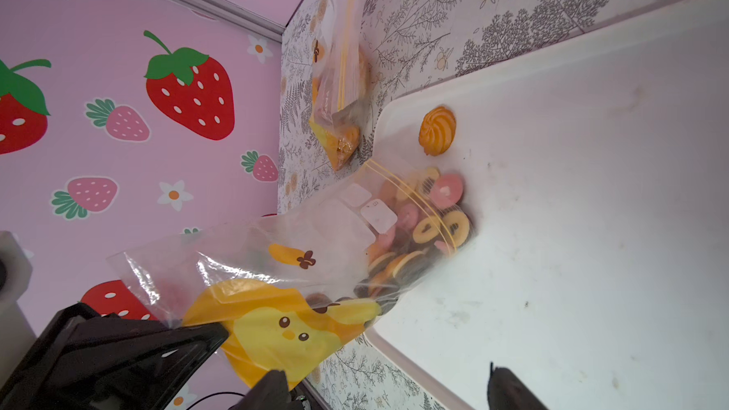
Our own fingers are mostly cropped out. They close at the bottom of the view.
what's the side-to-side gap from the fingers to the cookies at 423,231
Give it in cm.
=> That's 2.9 centimeters right.
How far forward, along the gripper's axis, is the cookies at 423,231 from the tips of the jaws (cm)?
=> Still 14.1 centimeters.
